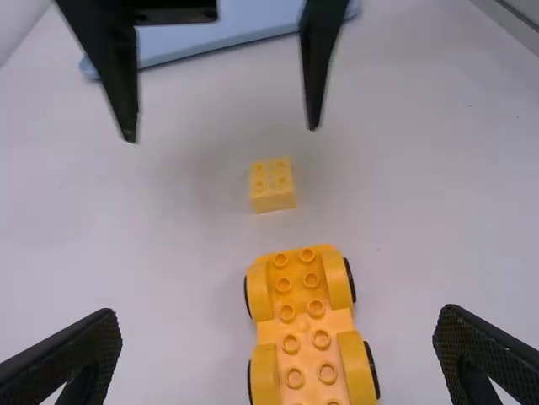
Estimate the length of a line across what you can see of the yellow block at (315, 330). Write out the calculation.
True size ≈ 5.0 cm
Endpoints: (258, 343), (352, 322)
Size in the image = sqrt((352 - 258)^2 + (343 - 322)^2) = 96 px
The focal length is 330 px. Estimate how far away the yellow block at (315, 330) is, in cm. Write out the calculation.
Depth = focal length * true size / size in the image = 330 * 5.0 / 96 = 17.2 cm
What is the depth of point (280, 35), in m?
0.414
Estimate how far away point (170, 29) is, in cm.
46.8
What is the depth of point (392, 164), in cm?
25.3
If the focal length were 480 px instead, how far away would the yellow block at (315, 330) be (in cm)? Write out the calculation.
Depth = focal length * true size / size in the image = 480 * 5.0 / 96 = 25.0 cm
